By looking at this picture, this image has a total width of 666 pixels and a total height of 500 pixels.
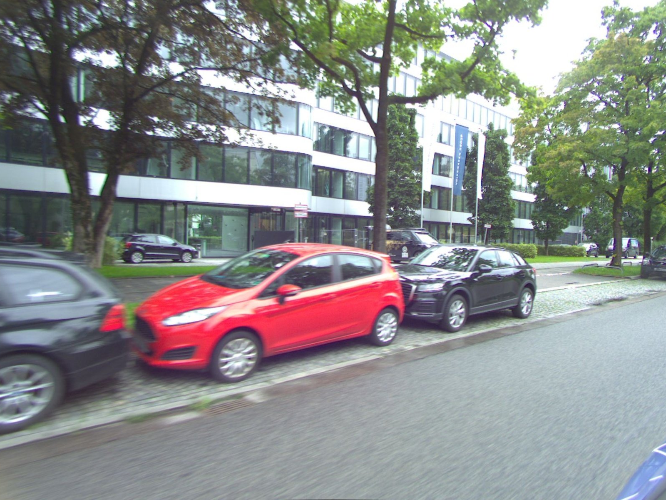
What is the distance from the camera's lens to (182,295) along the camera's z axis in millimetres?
4741

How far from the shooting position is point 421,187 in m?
29.8

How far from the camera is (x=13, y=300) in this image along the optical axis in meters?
3.32

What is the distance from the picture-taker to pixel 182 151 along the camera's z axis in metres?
16.8

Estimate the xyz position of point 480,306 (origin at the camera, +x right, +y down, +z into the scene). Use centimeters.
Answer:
(274, 101, 769)

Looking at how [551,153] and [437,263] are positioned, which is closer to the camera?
[437,263]

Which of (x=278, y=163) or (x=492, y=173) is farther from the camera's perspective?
(x=492, y=173)

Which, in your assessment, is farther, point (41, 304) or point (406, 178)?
point (406, 178)

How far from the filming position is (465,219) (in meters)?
43.5

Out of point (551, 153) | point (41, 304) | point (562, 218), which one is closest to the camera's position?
point (41, 304)

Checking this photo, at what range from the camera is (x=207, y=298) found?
459cm

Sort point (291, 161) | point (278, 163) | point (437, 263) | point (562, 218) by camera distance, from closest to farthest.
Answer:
point (437, 263) < point (291, 161) < point (278, 163) < point (562, 218)

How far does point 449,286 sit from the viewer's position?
7.11m

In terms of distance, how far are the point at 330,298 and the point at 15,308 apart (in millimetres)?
3263

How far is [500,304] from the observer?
8181 millimetres

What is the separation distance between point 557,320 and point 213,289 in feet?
23.2

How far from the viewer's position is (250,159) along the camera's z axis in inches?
989

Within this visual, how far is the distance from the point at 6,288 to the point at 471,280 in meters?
6.67

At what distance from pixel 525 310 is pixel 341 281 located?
5.22m

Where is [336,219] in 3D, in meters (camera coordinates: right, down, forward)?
(0.33, -2.37, 33.32)

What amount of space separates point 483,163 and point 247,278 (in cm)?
3751

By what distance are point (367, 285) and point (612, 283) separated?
49.9ft

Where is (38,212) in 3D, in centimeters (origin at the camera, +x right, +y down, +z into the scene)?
(-1441, -177, 2031)
